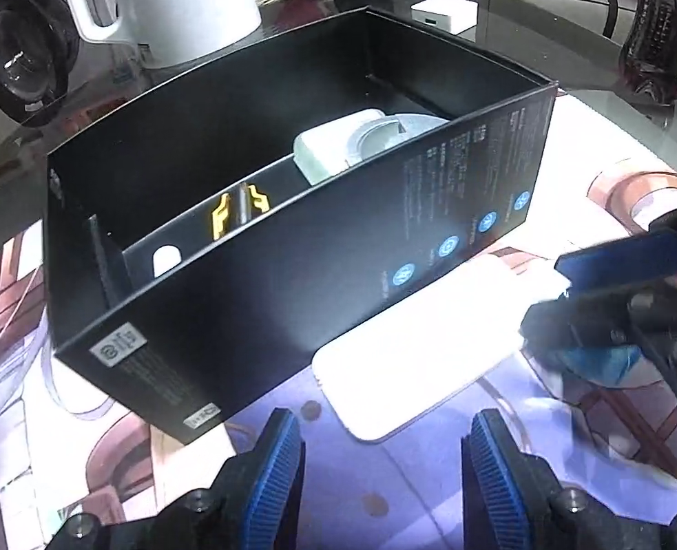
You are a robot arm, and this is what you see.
Prompt: What's the length of the vector from point <577, 112> to point <344, 216>? Use meters. Just the number.
Response: 0.219

Prompt: distance from point <663, 371> to point <618, 135>? Use meters. Just the number.
Response: 0.208

Prompt: Estimate the true distance between point <675, 199> and point <529, 248>. Use meters. Just the number.
Response: 0.110

Prompt: How far away does point <675, 199> sit from the point where this was shot? Use meters. Just the number.
Response: 0.180

Prompt: What is the depth value of point <529, 248>? Use meters. Just the number.
Response: 0.172

Prompt: Point <87, 421> further away than point <344, 216>?
Response: yes

Prompt: Camera-to-point <663, 371> range? Use meters. Just the number.
Response: 0.076

